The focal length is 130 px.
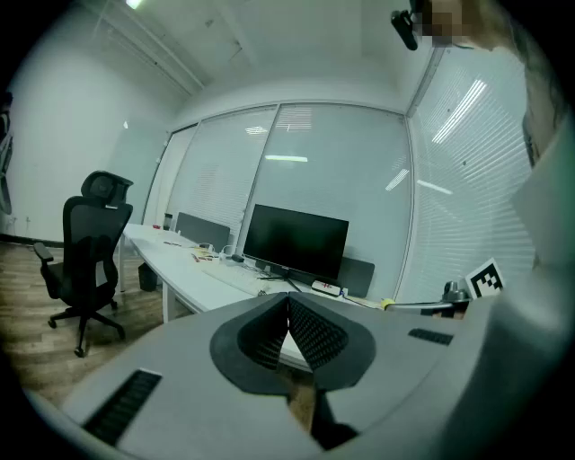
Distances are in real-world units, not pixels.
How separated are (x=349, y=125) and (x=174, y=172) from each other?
2211 millimetres

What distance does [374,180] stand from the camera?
34.06 inches

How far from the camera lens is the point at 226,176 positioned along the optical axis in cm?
121.0

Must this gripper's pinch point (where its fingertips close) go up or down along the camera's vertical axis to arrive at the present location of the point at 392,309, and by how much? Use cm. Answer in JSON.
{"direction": "down", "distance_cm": 7.3}

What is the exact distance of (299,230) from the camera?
2.670ft

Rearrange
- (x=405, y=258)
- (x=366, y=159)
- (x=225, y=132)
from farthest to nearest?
(x=225, y=132)
(x=366, y=159)
(x=405, y=258)

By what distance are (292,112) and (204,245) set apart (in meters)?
1.558

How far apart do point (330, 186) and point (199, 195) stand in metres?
1.314

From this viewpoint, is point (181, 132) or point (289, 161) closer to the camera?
point (289, 161)

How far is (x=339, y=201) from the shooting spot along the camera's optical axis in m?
0.921

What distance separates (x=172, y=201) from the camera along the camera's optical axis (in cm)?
144.0

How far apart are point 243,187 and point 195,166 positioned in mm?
856

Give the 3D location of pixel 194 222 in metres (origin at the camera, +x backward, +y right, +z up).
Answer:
(-1.212, -0.933, 0.063)

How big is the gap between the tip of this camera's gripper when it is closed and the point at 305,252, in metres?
0.693

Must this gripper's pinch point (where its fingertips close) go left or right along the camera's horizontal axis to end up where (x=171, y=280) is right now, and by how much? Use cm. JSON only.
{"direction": "left", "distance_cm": 51.7}

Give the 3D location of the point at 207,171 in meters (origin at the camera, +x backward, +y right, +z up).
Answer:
(-1.301, -0.868, 0.632)

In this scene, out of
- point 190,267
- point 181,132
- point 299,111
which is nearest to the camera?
point 190,267

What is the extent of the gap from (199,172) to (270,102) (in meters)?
1.117

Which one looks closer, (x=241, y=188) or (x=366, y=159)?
(x=366, y=159)

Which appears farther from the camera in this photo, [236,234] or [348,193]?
[236,234]

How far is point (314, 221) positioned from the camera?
0.801m

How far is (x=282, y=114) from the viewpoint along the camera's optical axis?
1145 mm

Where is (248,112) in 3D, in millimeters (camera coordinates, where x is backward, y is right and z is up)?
(-1277, -456, 1367)

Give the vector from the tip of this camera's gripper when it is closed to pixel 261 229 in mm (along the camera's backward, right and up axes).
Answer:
(-758, -172, 47)

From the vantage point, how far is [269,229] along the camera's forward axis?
85.7cm

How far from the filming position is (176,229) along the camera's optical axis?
129.9 centimetres

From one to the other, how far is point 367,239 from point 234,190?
1152 mm
